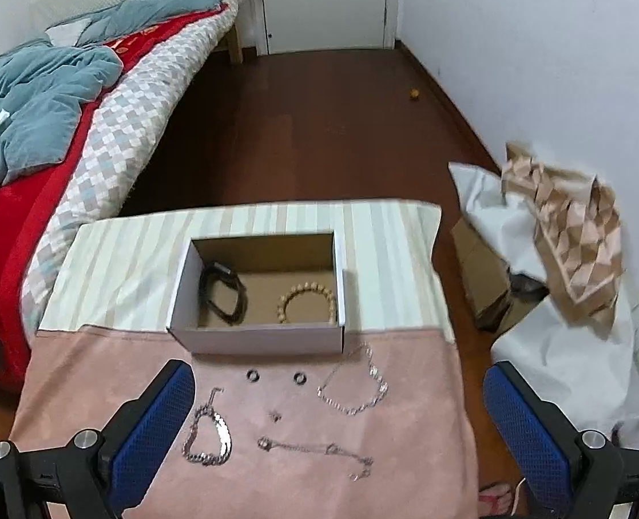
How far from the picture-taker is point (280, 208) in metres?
0.528

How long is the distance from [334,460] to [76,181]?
67.3cm

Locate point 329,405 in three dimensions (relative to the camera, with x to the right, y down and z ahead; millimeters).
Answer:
(9, 153, 348)

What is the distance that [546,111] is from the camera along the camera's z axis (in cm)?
79.2

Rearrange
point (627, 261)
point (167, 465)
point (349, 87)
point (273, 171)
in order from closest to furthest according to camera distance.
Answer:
point (167, 465) → point (627, 261) → point (273, 171) → point (349, 87)

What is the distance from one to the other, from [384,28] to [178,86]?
66.99 inches

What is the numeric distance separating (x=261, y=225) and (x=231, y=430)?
0.286 meters

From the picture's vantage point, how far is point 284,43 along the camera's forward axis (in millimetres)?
2047

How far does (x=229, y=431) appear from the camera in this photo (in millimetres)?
334

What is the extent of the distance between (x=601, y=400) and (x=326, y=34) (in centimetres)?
241.0

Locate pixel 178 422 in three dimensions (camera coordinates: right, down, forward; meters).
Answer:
(-0.042, 0.047, 0.090)

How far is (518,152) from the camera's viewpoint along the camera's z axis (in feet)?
2.794

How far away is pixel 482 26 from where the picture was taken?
1011mm

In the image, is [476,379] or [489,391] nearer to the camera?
[489,391]

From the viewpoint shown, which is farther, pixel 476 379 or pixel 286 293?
pixel 476 379

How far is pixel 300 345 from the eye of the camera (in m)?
0.364

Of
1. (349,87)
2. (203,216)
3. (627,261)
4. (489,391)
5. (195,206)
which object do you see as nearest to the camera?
(489,391)

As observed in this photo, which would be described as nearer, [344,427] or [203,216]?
[344,427]

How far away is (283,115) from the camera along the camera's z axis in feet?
5.052

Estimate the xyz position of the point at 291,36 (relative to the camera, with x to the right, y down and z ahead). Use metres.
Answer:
(-0.205, -1.482, 2.015)

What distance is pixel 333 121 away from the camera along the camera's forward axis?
4.898ft

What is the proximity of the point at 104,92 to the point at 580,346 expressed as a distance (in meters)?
1.369

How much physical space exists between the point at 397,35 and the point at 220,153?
1581 mm
